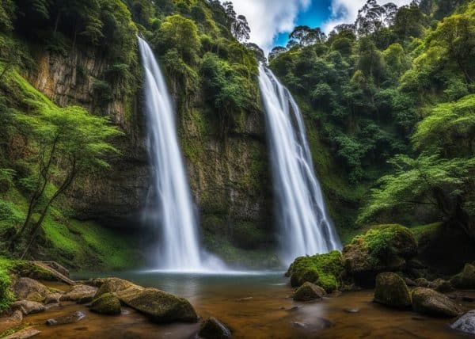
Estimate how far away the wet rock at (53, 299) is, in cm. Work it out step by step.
Opposite edges: (44, 299), (61, 297)
Actual size: about 35.1 cm
Size in the image = sqrt((61 - 44)^2 + (299 - 297)^2) = 17 px
Focal length: about 330 px
Depth = focal length * actual size / size in the image = 330 * 35.1 / 17 = 681.4 cm
